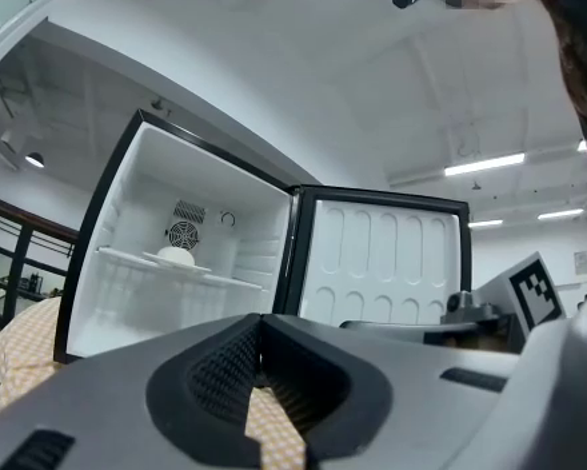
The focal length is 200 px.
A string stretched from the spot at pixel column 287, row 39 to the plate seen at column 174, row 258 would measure 97.5 inches.
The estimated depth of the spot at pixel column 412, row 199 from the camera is 17.5 inches.
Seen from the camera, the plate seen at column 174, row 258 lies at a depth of 13.9 inches.
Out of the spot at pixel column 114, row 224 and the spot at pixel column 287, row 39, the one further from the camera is the spot at pixel column 287, row 39.
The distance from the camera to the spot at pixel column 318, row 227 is 17.9 inches.
